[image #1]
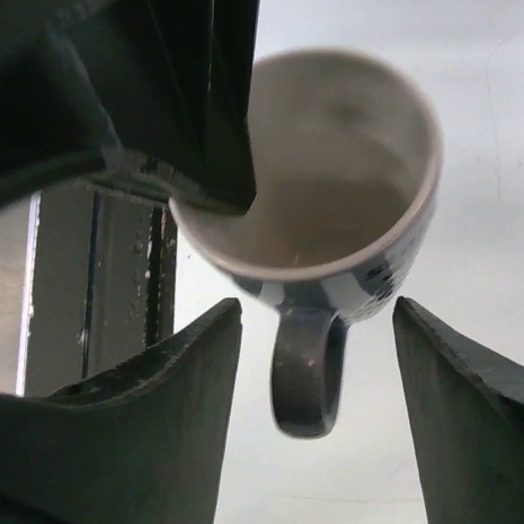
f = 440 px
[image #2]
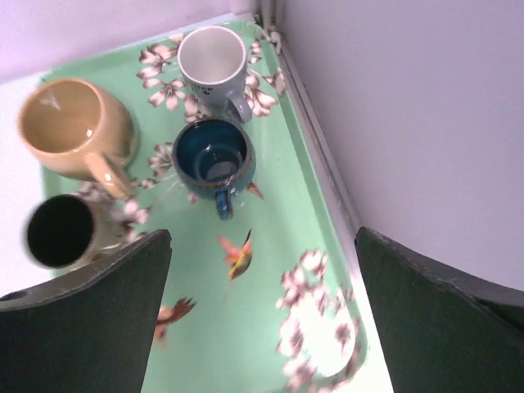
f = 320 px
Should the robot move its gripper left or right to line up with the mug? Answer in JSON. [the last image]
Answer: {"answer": "left"}
